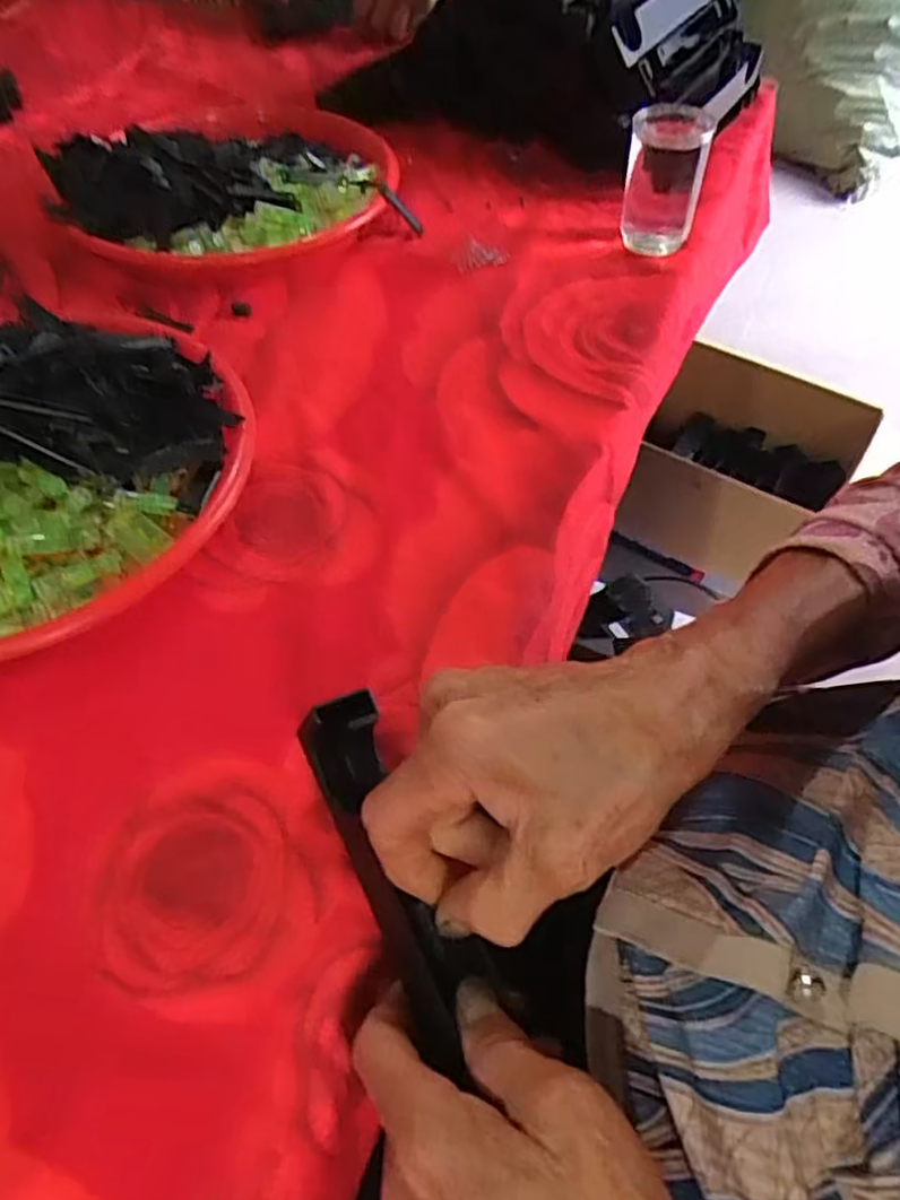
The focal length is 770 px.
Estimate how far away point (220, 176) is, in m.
0.54
